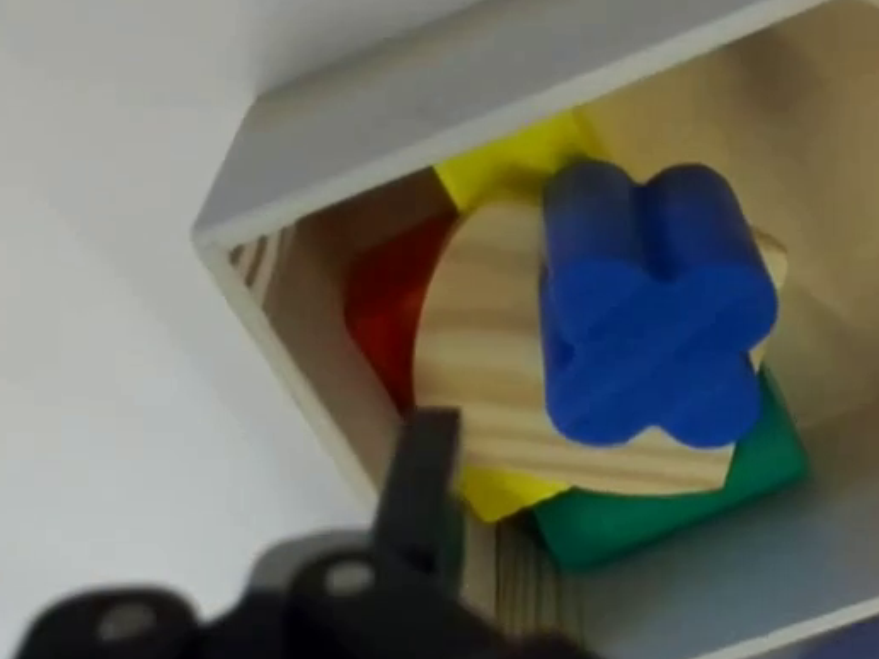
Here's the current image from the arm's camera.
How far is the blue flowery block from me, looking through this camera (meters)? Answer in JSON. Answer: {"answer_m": 0.205}
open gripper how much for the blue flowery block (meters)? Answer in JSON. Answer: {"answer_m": 0.039}
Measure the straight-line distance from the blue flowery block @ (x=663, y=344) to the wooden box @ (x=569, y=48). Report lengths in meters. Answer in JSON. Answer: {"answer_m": 0.053}
